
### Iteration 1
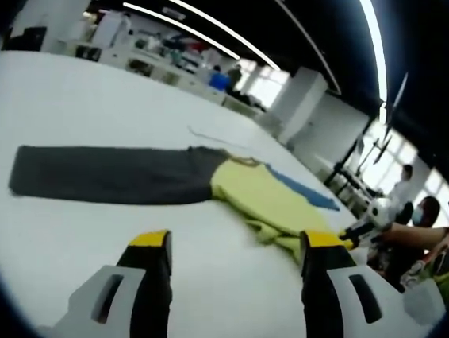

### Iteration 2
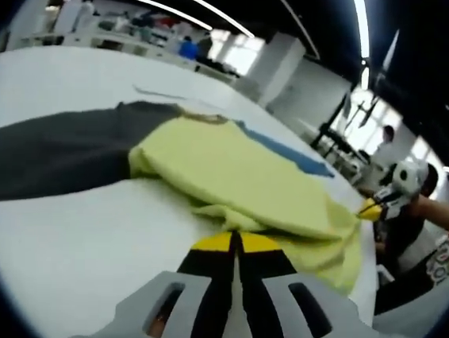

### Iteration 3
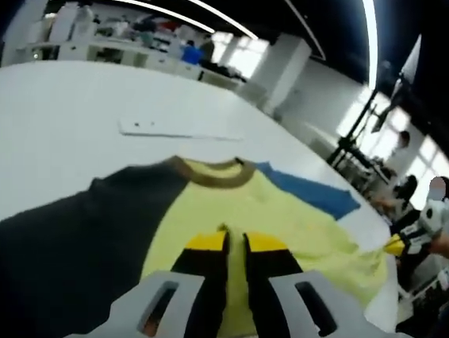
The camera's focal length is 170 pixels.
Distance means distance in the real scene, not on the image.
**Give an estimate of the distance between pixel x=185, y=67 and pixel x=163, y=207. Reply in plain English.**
The straight-line distance between pixel x=185, y=67 and pixel x=163, y=207 is 2.18 m.

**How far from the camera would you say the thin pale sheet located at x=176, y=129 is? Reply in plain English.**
Relative to the camera, the thin pale sheet located at x=176, y=129 sits at a depth of 0.29 m.

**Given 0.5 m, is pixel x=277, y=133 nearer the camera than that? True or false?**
False

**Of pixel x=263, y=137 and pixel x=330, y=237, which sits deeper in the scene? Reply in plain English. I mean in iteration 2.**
Of pixel x=263, y=137 and pixel x=330, y=237, the one with the larger depth is pixel x=263, y=137.

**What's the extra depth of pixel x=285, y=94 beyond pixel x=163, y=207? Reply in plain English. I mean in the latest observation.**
The distance from the camera to pixel x=285, y=94 exceeds that to pixel x=163, y=207 by 3.71 m.

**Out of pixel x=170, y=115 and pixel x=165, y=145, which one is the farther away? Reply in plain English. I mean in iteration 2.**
In terms of distance to the camera, between pixel x=170, y=115 and pixel x=165, y=145 the larger belongs to pixel x=170, y=115.

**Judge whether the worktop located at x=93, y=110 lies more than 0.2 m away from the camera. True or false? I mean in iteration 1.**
True

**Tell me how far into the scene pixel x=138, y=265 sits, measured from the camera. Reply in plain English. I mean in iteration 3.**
Seen from the camera, pixel x=138, y=265 lies at a depth of 0.10 m.

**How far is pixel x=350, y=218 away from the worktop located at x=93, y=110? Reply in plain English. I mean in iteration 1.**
The vector from pixel x=350, y=218 to the worktop located at x=93, y=110 has a length of 0.97 m.

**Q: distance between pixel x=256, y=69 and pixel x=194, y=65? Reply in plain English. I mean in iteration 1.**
Taking depth into account, pixel x=256, y=69 and pixel x=194, y=65 are 2.29 m apart.

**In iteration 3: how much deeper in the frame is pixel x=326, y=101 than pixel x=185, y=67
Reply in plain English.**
The camera's distance to pixel x=326, y=101 is greater than its distance to pixel x=185, y=67 by 1.78 m.

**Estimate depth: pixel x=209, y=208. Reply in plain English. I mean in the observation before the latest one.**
The estimated depth of pixel x=209, y=208 from the camera is 0.14 m.

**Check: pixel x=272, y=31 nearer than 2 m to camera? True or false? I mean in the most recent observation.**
False

